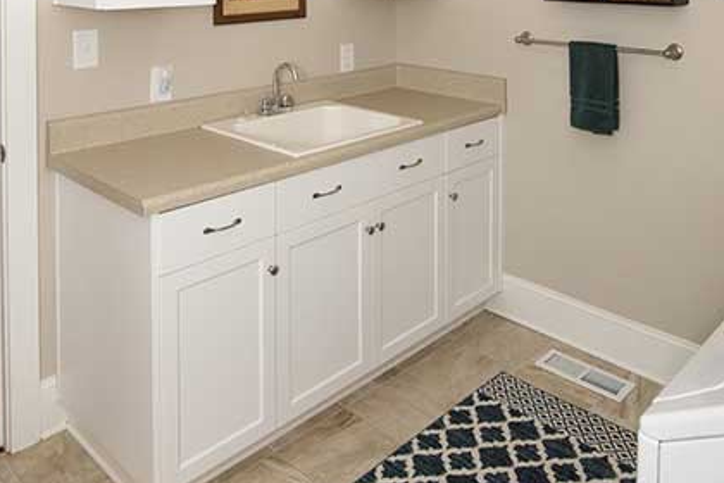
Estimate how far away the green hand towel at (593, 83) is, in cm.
300.6
